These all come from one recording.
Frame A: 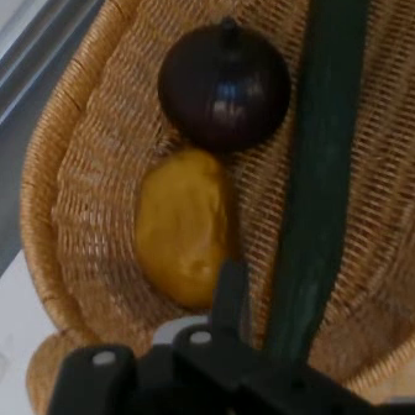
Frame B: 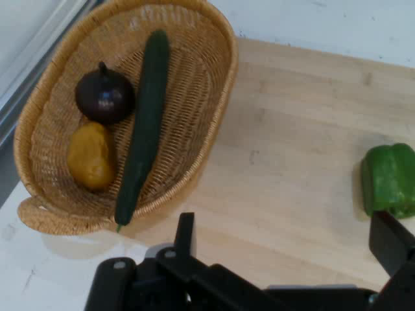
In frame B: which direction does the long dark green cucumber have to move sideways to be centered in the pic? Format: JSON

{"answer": "right"}

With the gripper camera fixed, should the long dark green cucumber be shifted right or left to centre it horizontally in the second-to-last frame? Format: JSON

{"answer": "left"}

